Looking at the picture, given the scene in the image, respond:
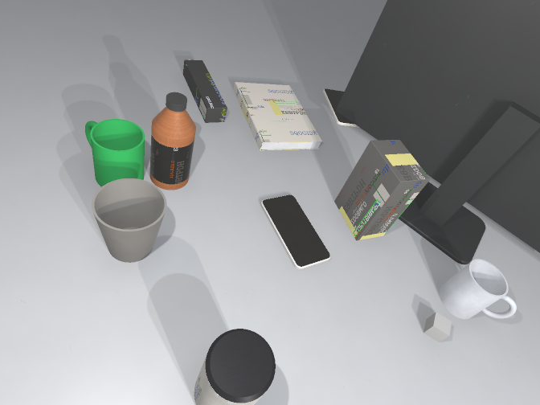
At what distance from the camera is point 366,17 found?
1.510 meters

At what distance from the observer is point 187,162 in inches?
24.39

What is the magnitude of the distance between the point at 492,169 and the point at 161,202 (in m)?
0.565

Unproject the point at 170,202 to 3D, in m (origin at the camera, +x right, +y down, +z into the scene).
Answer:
(-0.168, 0.000, 0.630)

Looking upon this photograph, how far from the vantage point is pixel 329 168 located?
802 mm

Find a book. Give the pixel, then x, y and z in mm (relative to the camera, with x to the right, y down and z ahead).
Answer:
[276,117], at (14, -192, 832)

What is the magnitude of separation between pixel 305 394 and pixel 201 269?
0.747 ft

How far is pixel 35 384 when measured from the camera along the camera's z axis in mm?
419

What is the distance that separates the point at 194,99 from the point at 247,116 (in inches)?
4.82

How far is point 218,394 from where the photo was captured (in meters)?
0.361

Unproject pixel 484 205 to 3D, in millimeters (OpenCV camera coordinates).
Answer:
(421, 5, 708)

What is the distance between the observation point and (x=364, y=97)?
29.96 inches

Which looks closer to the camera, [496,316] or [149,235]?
[149,235]

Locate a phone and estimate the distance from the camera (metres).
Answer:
[295,231], 0.649 metres

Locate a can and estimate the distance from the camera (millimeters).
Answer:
[235,370], 375 millimeters

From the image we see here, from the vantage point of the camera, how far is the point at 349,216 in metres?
0.696

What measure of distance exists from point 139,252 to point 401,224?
505 millimetres

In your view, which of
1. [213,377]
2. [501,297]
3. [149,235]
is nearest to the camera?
[213,377]

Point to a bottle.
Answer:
(172, 144)

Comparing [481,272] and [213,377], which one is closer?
[213,377]

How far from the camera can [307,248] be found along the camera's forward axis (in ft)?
2.071
